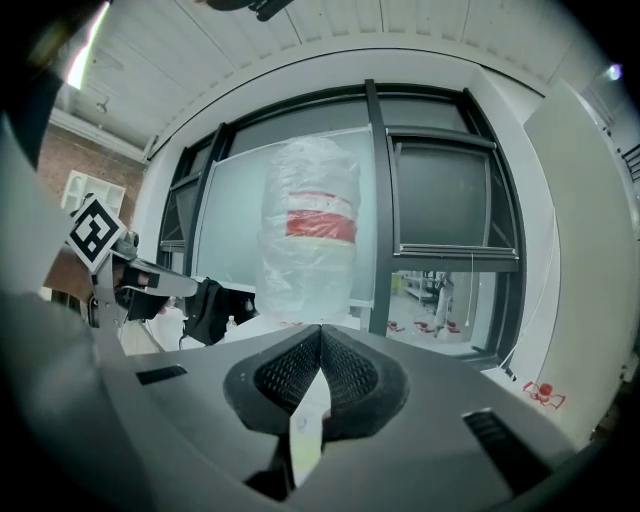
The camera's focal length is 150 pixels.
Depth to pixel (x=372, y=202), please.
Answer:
85.8 cm
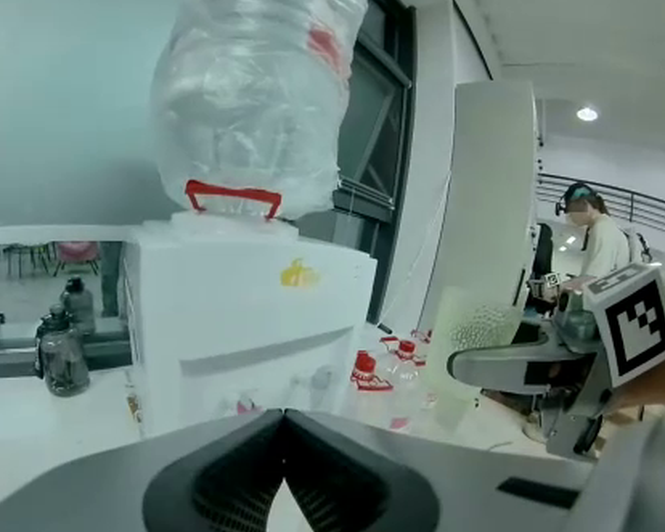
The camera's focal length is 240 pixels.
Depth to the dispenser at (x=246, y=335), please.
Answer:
20.6 cm
